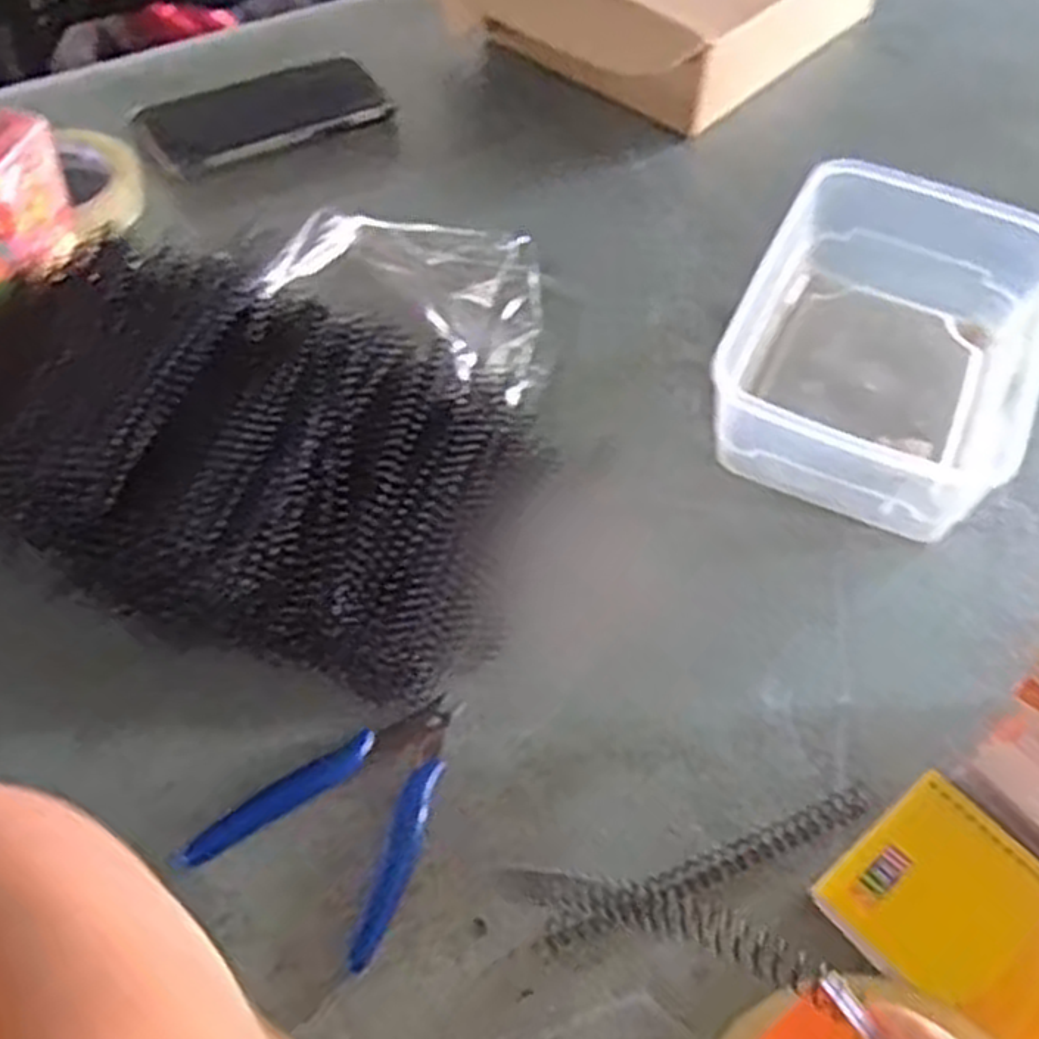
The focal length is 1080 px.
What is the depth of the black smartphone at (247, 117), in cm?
75.5
